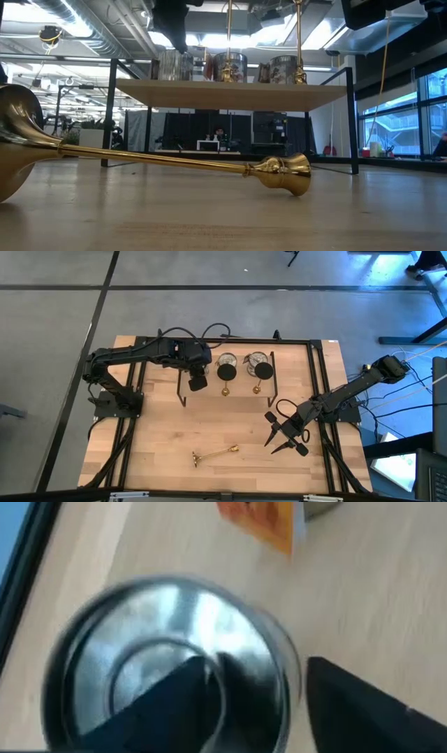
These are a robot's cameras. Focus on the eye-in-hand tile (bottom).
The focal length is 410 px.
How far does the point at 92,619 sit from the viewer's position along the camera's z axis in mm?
108

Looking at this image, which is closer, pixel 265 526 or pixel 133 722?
pixel 133 722

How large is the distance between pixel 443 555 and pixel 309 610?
64 mm

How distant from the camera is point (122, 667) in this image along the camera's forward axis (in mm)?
107

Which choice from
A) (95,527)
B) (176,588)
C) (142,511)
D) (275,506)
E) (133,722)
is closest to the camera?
(133,722)

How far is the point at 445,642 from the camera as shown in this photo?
0.18 meters

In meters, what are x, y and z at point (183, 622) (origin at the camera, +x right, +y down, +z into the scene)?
(-0.010, -0.001, 0.103)

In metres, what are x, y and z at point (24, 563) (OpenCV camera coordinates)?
(-0.186, -0.060, 0.370)

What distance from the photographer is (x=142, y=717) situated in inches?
2.78

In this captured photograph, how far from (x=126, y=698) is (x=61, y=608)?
29.7cm

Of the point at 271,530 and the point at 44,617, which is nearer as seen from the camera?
the point at 271,530

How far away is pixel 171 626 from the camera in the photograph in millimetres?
103

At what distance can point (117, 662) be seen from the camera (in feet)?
0.35

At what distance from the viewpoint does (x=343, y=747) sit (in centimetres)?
8.3

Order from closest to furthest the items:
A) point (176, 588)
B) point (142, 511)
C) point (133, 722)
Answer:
1. point (133, 722)
2. point (176, 588)
3. point (142, 511)

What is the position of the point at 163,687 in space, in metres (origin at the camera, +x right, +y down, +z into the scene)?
(-0.013, 0.012, 0.085)

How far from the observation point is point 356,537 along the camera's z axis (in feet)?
0.61

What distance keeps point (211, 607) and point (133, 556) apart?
0.424 feet

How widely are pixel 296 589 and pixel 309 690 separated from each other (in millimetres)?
96

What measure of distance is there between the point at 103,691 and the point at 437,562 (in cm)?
15.3

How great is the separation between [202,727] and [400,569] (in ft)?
0.42

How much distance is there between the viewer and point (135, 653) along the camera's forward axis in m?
0.11

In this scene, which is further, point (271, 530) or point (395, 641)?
point (395, 641)
